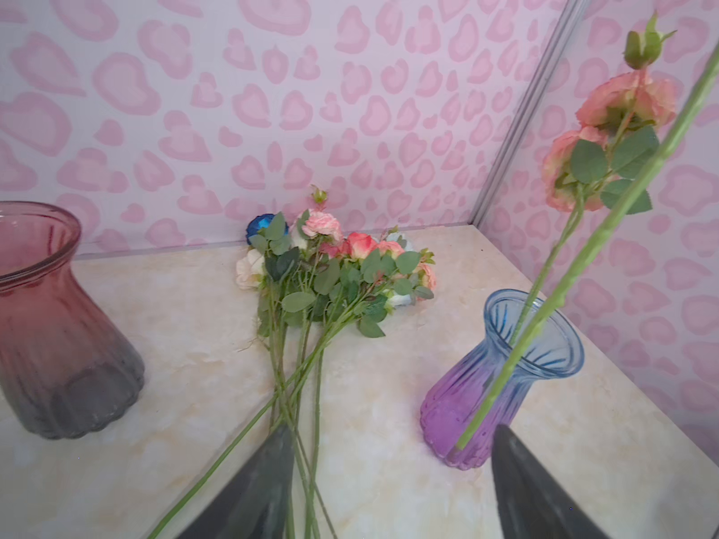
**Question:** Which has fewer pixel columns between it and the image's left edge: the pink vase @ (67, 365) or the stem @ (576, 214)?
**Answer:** The pink vase

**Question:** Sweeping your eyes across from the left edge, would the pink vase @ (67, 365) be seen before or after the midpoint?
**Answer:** Before

